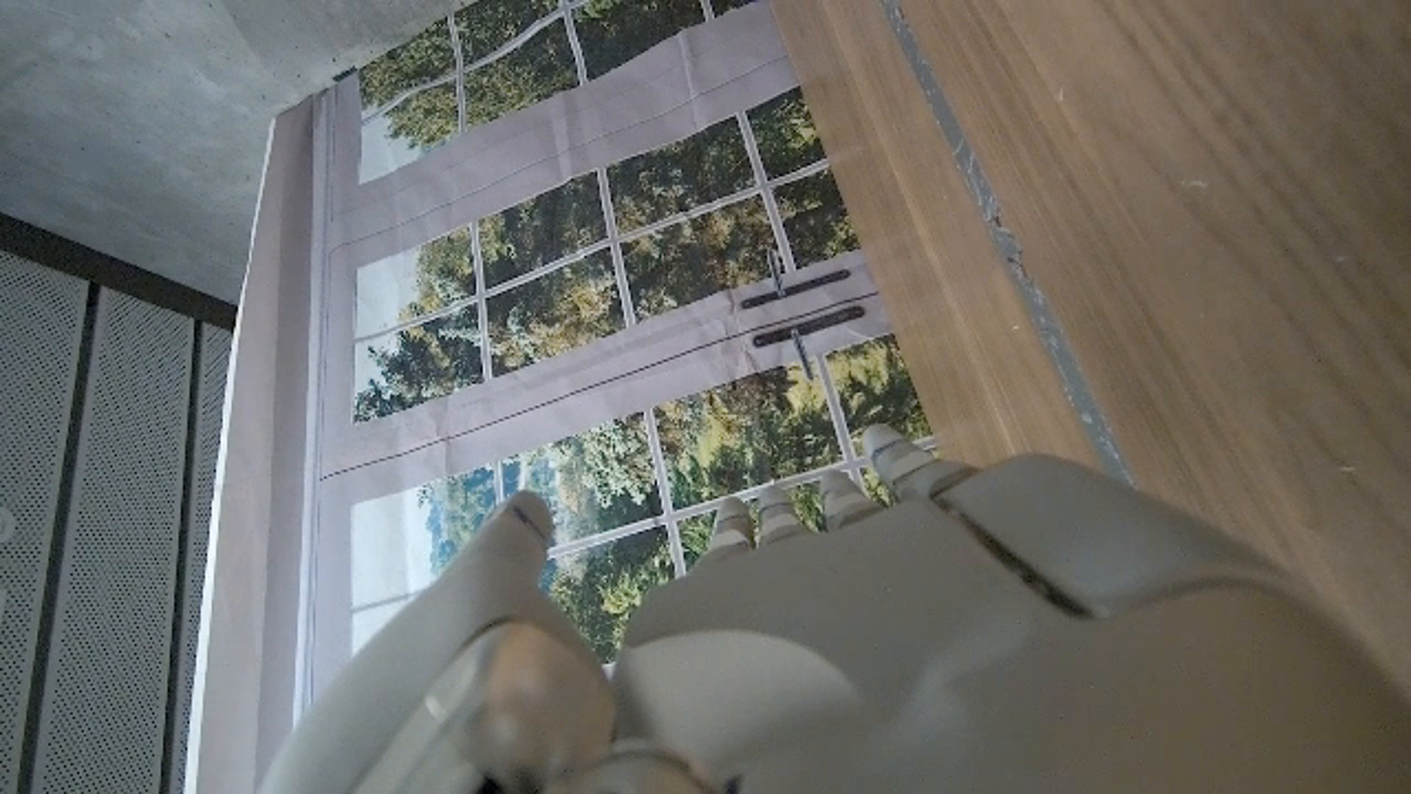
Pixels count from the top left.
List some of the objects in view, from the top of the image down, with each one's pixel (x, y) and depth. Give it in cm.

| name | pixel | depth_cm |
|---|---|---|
| window print backdrop | [488, 60] | 80.5 |
| window print backdrop | [602, 252] | 64.6 |
| window print backdrop | [633, 499] | 55.1 |

